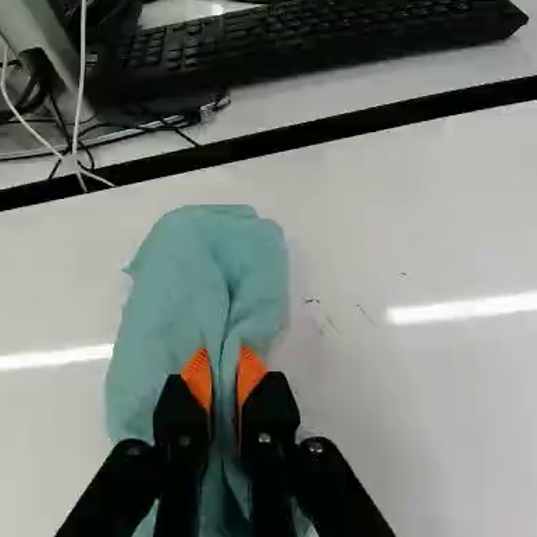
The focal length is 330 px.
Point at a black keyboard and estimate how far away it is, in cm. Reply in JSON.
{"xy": [306, 35], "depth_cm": 33.5}
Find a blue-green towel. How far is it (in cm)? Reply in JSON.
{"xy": [210, 273], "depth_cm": 20.8}
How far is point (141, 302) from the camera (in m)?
0.20
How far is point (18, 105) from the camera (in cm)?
32.8
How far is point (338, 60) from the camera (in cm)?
33.9
